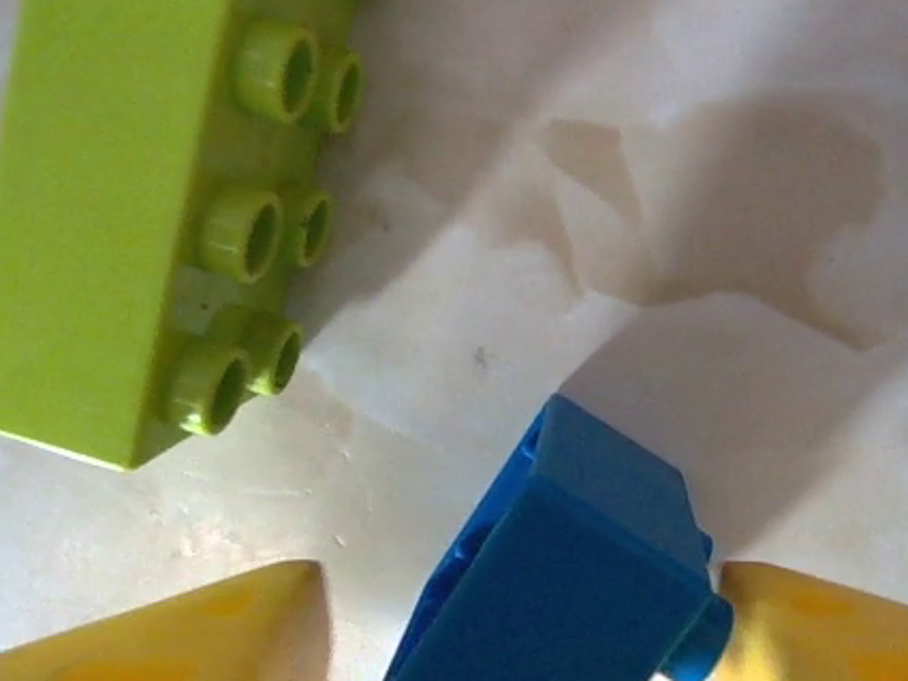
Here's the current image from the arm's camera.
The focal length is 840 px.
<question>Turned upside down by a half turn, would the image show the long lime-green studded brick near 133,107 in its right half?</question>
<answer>yes</answer>
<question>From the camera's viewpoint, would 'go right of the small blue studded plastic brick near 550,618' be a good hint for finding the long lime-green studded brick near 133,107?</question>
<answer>no</answer>
